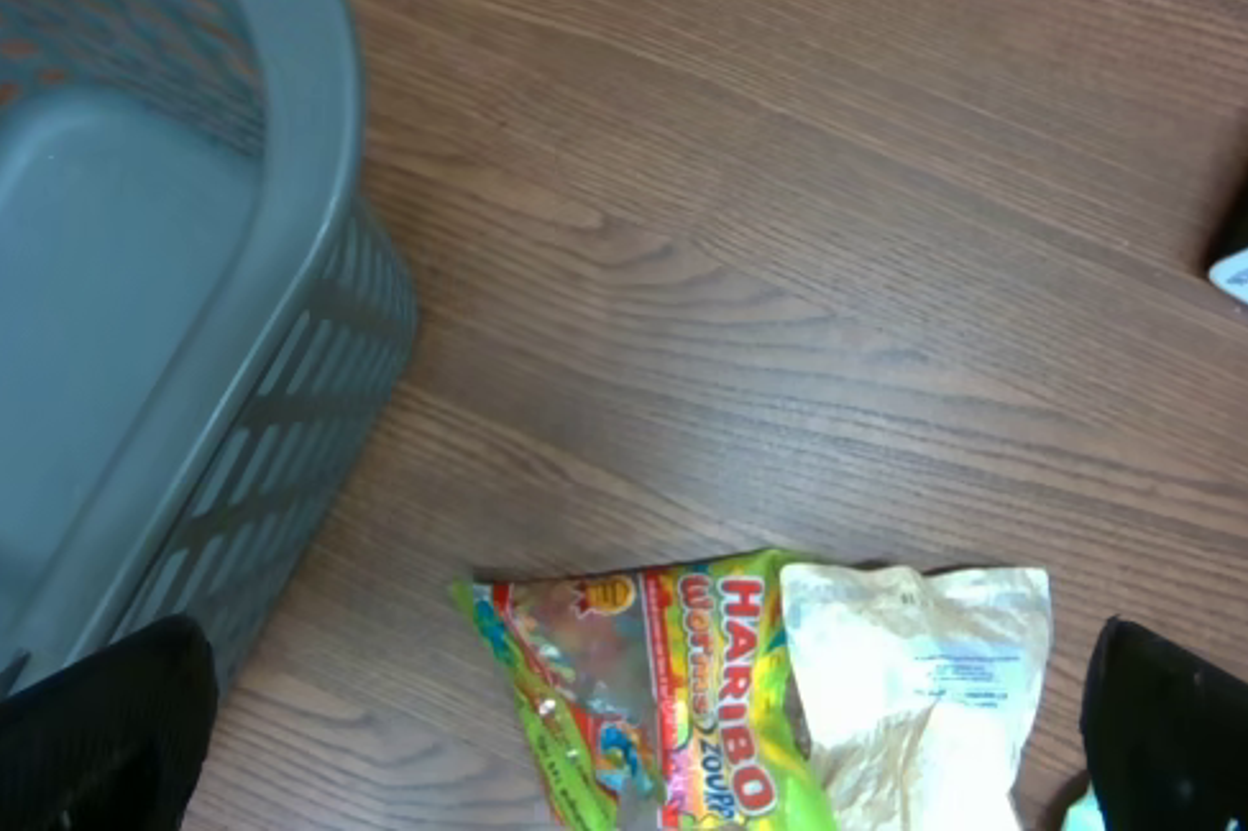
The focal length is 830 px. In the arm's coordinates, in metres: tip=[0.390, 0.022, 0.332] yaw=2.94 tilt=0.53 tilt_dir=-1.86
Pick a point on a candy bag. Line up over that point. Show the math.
Candy bag: pixel (645, 660)
Going straight down, the gripper lands at: (606, 490)
Offset right in the image ~ 0.019 m
Offset up in the image ~ -0.077 m
Image right, in the arm's axes = (cos(yaw), sin(yaw)) = (cos(2.94), sin(2.94)) = (-0.980, 0.200)
Image up, in the arm's axes = (-sin(yaw), cos(yaw)) = (-0.200, -0.980)
Move = offset right * image right + offset up * image up = 0.019 * (-0.980, 0.200) + (-0.077) * (-0.200, -0.980) = (-0.003, 0.079) m
Target = tip + move = (0.390, 0.022) + (-0.003, 0.079) = (0.387, 0.101) m
Distance to move = sqrt((-0.003)**2 + 0.079**2) = 0.079 m
Already lined up (within 0.02 m)? 0.079 >= 0.02, so no
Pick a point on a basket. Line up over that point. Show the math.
Basket: pixel (116, 302)
Going straight down, the gripper lands at: (606, 490)
Offset right in the image ~ -0.254 m
Offset up in the image ~ 0.094 m
Image right, in the arm's axes = (cos(yaw), sin(yaw)) = (cos(2.94), sin(2.94)) = (-0.980, 0.200)
Image up, in the arm's axes = (-sin(yaw), cos(yaw)) = (-0.200, -0.980)
Move = offset right * image right + offset up * image up = -0.254 * (-0.980, 0.200) + 0.094 * (-0.200, -0.980) = (0.230, -0.143) m
Target = tip + move = (0.390, 0.022) + (0.230, -0.143) = (0.620, -0.121) m
Distance to move = sqrt(0.230**2 + (-0.143)**2) = 0.271 m
Already lined up (within 0.02 m)? 0.271 >= 0.02, so no
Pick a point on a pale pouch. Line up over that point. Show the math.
Pale pouch: pixel (919, 650)
Going straight down, the gripper lands at: (606, 490)
Offset right in the image ~ 0.144 m
Offset up in the image ~ -0.070 m
Image right, in the arm's axes = (cos(yaw), sin(yaw)) = (cos(2.94), sin(2.94)) = (-0.980, 0.200)
Image up, in the arm's axes = (-sin(yaw), cos(yaw)) = (-0.200, -0.980)
Move = offset right * image right + offset up * image up = 0.144 * (-0.980, 0.200) + (-0.070) * (-0.200, -0.980) = (-0.127, 0.097) m
Target = tip + move = (0.390, 0.022) + (-0.127, 0.097) = (0.263, 0.119) m
Distance to move = sqrt((-0.127)**2 + 0.097**2) = 0.160 m
Already lined up (within 0.02 m)? 0.160 >= 0.02, so no
